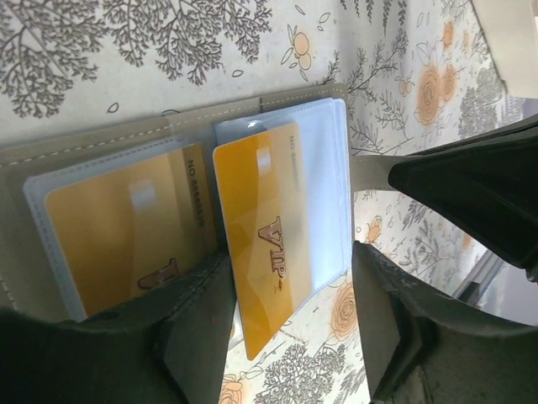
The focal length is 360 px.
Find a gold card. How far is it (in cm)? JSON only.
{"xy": [131, 216], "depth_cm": 10.5}
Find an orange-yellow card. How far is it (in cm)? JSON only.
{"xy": [257, 162], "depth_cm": 13.3}
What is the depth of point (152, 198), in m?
0.110
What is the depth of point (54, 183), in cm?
8.9
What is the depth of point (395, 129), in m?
0.247
